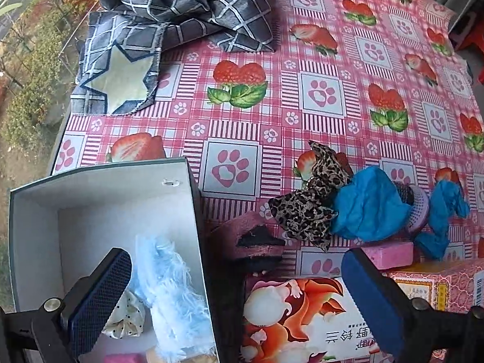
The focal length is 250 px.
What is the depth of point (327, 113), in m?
0.33
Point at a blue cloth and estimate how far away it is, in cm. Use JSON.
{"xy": [369, 207], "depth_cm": 23.0}
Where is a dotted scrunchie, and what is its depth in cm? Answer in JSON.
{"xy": [126, 321], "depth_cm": 22.6}
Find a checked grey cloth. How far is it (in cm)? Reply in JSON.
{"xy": [177, 19], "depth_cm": 32.1}
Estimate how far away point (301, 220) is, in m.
0.26
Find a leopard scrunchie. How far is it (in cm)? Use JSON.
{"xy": [308, 202], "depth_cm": 24.6}
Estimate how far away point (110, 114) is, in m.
0.32
